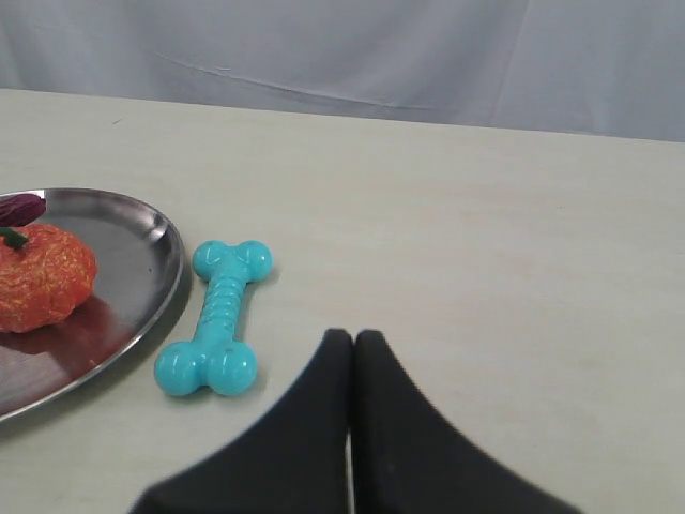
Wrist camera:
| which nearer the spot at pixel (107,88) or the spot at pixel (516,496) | The spot at pixel (516,496) |
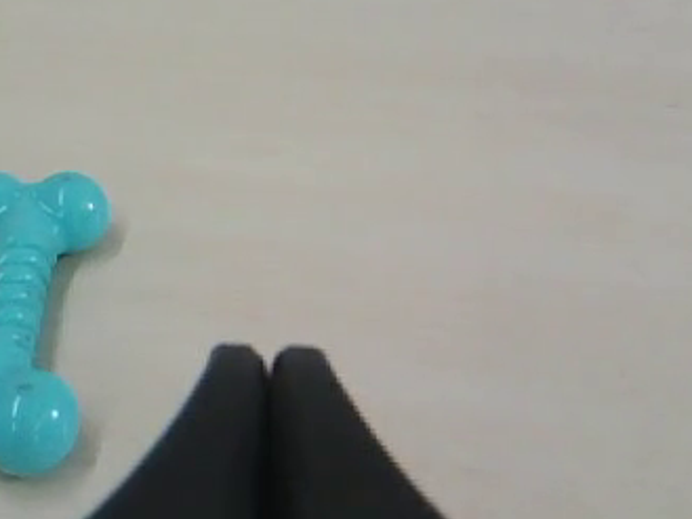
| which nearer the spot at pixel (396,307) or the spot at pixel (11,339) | The spot at pixel (11,339) |
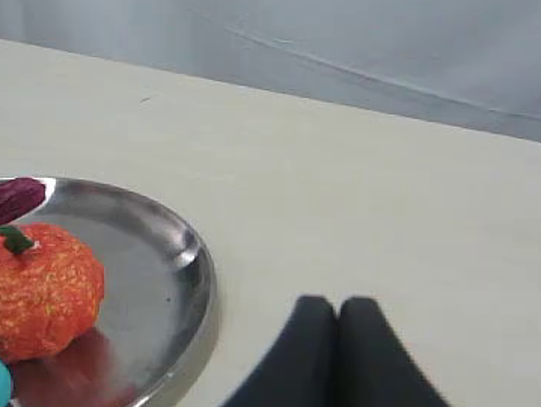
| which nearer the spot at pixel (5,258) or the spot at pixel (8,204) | The spot at pixel (5,258) |
